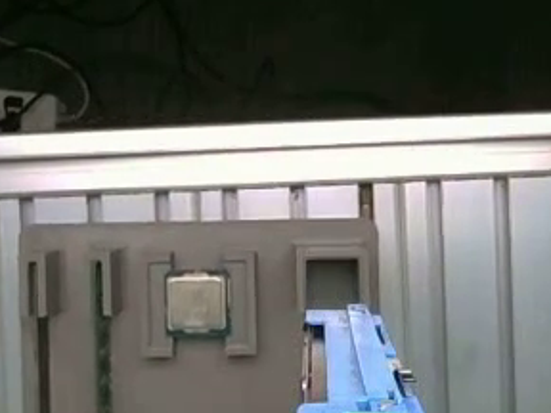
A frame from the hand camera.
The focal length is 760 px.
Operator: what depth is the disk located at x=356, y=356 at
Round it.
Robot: 19 cm
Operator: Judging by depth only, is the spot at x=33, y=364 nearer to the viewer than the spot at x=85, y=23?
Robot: yes
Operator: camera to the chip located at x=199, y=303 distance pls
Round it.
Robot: 43 cm
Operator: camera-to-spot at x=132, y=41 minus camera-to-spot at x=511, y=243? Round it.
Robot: 85 cm
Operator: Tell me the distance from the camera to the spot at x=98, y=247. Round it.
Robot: 44 cm
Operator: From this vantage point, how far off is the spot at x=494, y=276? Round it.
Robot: 44 cm
